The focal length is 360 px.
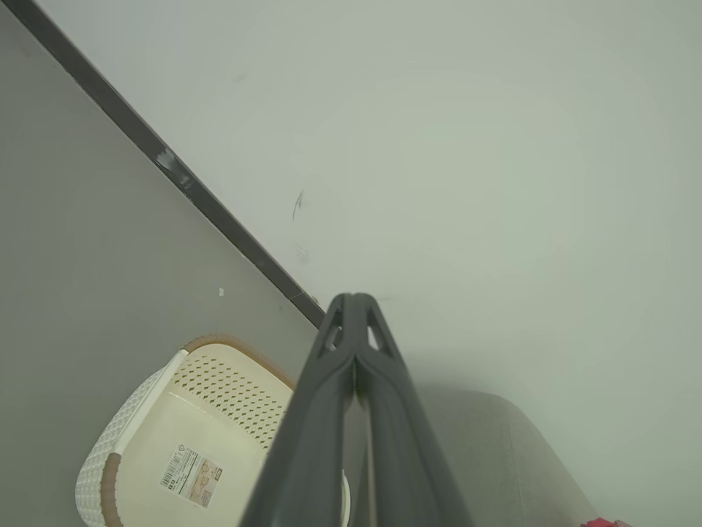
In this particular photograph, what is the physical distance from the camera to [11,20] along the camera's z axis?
19.83 inches

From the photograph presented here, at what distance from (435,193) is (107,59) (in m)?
0.560

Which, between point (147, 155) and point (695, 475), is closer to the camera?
point (147, 155)

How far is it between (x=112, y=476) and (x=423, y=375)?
0.655 metres

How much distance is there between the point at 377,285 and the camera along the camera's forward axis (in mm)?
699

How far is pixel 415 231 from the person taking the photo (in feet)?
2.006

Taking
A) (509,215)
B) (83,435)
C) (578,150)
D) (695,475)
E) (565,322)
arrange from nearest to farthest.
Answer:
1. (83,435)
2. (578,150)
3. (509,215)
4. (565,322)
5. (695,475)

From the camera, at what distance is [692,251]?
51.9 centimetres

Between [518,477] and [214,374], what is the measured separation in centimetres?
47.2

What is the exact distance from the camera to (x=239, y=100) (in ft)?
1.768

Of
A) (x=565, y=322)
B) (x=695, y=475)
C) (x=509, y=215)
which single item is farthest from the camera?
(x=695, y=475)

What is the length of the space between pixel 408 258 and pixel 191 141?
0.426 meters

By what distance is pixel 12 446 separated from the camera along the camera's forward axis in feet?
1.153

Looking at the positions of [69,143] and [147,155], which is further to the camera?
[147,155]

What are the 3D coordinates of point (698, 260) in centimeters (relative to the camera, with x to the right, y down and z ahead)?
(54.8, -0.4, 52.4)

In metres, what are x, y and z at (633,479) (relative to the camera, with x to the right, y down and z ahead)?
(0.765, 0.587, 0.915)

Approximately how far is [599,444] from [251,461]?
83.7 cm

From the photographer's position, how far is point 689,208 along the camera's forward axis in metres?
0.484

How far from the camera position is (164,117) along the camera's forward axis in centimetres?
58.1

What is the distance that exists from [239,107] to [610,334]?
2.524 ft

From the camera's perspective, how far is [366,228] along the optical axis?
0.629m

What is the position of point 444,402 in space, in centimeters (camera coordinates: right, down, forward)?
(18.0, 26.7, 68.0)

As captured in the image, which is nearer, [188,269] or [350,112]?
[350,112]
